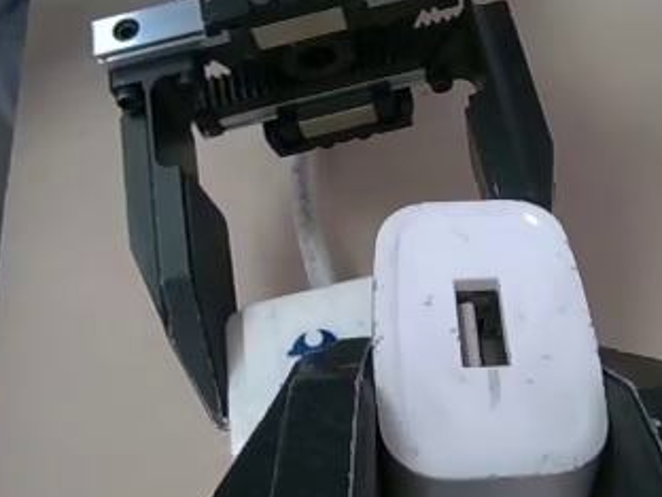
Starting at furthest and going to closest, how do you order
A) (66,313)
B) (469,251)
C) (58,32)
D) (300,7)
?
(58,32)
(66,313)
(300,7)
(469,251)

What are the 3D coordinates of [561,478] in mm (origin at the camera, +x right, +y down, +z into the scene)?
(22, 22, 74)

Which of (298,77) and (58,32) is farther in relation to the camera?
(58,32)

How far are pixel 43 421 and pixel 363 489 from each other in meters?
0.15

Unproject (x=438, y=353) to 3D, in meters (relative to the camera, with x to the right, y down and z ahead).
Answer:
(0.011, 0.011, 0.083)

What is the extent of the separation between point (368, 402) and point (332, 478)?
0.51 inches

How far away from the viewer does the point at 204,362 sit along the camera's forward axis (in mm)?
150

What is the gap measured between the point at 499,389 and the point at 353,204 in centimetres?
12.8

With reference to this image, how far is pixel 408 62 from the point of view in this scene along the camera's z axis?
179 mm

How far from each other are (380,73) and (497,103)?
0.03m

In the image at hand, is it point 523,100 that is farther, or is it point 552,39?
point 552,39

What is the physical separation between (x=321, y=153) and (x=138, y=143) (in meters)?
0.06

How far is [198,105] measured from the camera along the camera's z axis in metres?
0.18

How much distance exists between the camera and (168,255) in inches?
6.03

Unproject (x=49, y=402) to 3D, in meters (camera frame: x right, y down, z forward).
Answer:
(-0.066, 0.037, 0.197)

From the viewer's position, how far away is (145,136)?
6.50 inches

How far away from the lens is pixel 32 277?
220mm

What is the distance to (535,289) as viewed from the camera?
8.7cm

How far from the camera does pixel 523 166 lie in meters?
0.15

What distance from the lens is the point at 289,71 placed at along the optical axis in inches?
6.94

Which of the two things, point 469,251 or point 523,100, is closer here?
point 469,251

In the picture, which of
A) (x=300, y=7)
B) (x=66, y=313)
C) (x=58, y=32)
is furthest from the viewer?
(x=58, y=32)
